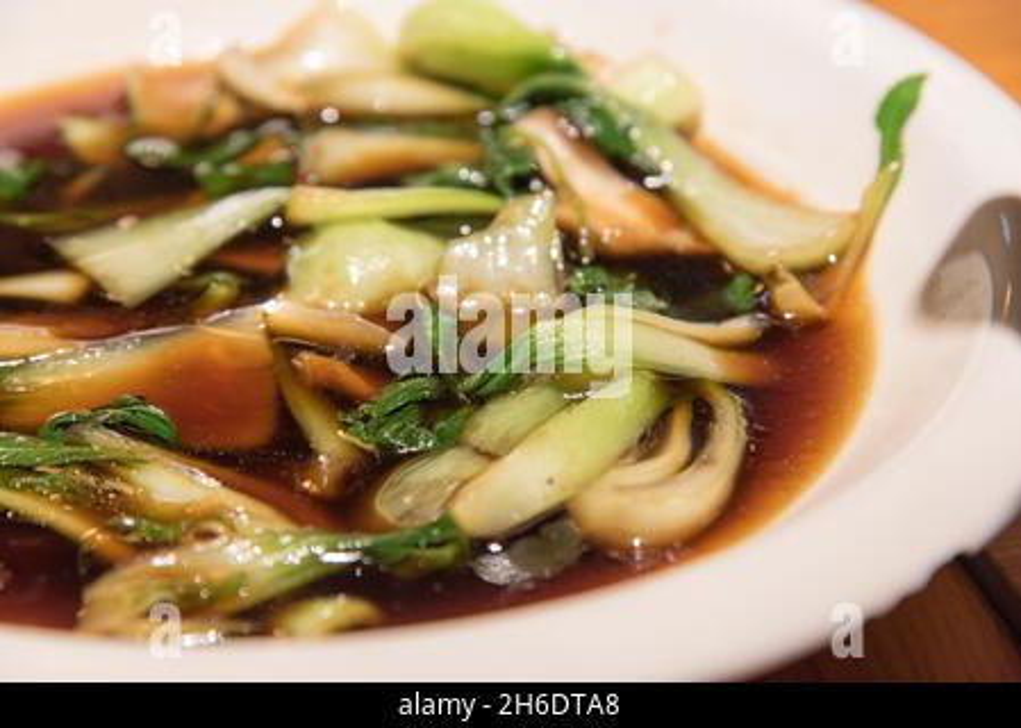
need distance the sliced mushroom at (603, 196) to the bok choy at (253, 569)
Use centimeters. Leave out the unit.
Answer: 18.0
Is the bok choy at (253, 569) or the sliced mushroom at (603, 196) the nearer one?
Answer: bok choy
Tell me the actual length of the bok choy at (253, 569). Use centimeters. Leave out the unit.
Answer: 7.9
